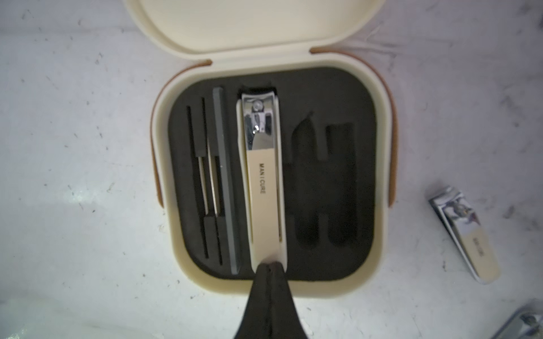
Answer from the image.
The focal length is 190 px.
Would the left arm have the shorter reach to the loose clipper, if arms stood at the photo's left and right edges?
No
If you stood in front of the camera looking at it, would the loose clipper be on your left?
Yes
